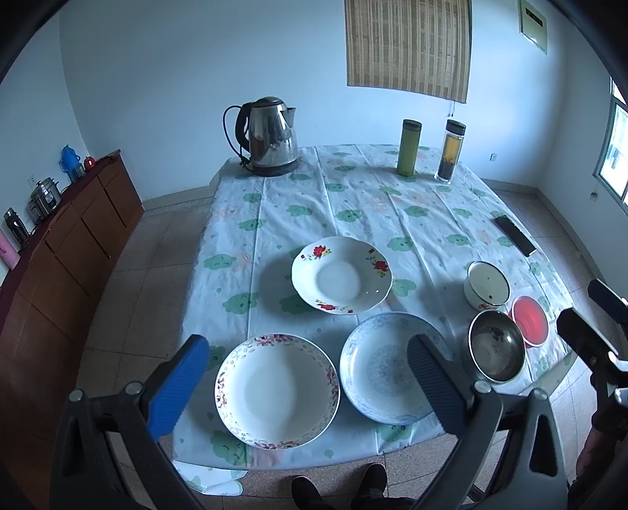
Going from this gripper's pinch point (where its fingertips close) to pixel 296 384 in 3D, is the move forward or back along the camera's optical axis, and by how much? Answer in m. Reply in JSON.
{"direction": "forward", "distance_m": 0.191}

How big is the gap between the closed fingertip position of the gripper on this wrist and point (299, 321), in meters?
0.27

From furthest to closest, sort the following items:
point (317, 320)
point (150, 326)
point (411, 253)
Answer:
1. point (150, 326)
2. point (411, 253)
3. point (317, 320)

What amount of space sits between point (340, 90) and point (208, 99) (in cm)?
106.6

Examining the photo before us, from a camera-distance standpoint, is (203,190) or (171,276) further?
(203,190)

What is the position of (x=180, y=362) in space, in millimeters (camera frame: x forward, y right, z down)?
(85, -53, 39)

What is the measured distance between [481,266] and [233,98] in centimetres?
197.1

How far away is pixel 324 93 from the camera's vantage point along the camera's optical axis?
60.42 inches

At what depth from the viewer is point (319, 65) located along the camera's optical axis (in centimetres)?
134.3

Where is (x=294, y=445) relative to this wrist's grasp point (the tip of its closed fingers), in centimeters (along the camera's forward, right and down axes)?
(11.0, -1.6, 18.7)

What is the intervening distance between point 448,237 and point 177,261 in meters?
1.70

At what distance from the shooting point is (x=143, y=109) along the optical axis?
1.37m

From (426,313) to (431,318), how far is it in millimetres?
13

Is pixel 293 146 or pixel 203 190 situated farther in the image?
pixel 203 190

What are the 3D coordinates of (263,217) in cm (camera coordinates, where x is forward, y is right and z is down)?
(57.2, -10.6, -12.3)

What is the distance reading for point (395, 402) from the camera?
0.946 ft

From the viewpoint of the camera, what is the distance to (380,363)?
33.1cm

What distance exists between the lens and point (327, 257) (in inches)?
18.40

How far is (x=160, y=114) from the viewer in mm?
1451

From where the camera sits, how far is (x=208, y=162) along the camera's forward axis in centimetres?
190.1

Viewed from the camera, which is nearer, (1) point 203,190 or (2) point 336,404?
(2) point 336,404

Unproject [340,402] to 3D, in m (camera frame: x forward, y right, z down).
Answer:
(0.301, 0.048, 0.190)

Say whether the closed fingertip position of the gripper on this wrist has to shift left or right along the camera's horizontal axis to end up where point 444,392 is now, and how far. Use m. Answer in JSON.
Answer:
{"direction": "right", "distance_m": 0.053}

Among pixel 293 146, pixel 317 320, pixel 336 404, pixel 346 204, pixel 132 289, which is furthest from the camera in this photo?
pixel 132 289

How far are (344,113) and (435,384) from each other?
208.3cm

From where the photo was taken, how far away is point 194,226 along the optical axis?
6.055 feet

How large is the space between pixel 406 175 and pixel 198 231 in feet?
5.39
